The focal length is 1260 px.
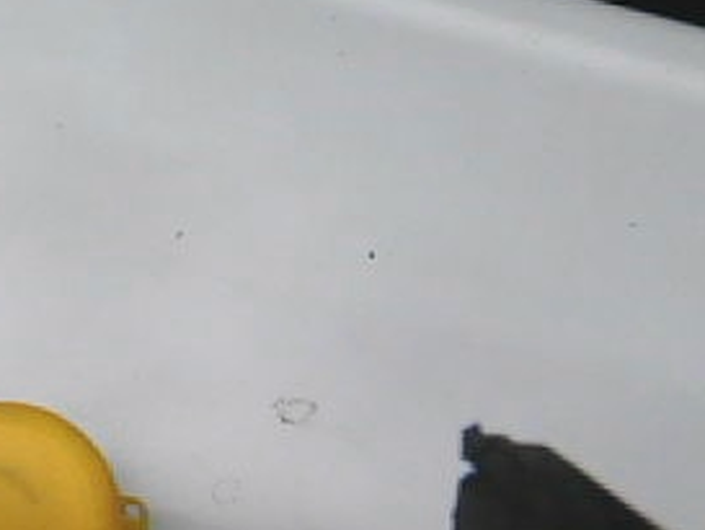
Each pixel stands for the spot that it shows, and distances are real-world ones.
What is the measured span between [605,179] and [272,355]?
0.090m

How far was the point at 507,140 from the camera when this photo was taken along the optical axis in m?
0.306

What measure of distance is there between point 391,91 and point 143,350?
86 mm

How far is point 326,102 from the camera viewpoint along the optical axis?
30.0cm

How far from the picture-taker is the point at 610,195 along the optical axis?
30.7 cm

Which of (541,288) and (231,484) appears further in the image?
(541,288)

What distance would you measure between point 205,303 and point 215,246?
0.044ft

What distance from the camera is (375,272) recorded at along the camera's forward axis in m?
0.290

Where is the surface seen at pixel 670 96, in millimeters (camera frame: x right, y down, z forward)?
(75, -40, 317)

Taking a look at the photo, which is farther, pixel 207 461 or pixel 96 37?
pixel 96 37

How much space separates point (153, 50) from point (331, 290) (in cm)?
7.1

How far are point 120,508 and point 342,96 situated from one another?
13.5 cm

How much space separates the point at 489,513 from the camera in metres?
0.117

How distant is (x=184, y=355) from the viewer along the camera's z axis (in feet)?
0.908

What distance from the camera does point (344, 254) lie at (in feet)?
0.952

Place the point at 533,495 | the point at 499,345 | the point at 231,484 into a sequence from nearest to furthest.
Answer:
1. the point at 533,495
2. the point at 231,484
3. the point at 499,345

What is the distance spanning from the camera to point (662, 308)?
0.301 m

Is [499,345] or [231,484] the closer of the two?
[231,484]

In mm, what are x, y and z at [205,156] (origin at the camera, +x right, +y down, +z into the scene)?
(-34, -25, 290)

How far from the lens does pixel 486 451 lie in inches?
4.88

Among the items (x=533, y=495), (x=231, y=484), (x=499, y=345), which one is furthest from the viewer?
(x=499, y=345)

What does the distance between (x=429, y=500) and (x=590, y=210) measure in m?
0.078

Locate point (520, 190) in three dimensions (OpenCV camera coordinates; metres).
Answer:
(0.038, -0.017, 0.303)
